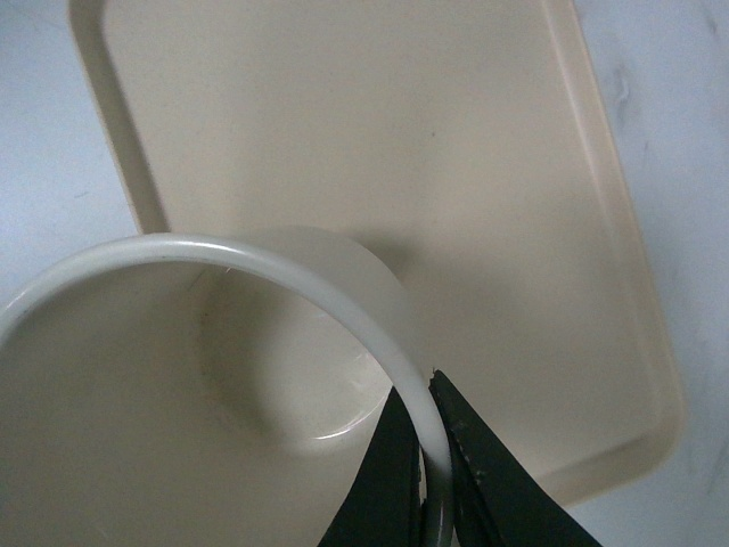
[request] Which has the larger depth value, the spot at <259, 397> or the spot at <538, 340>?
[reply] That's the spot at <538, 340>.
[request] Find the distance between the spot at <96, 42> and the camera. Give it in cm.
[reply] It's roughly 20.1cm from the lens.
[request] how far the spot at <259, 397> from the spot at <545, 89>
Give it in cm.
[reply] Estimated: 19.2cm.
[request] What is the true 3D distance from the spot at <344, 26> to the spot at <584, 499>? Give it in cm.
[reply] It comes to 25.3cm.
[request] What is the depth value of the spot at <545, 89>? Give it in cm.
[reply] It's about 21.7cm away.
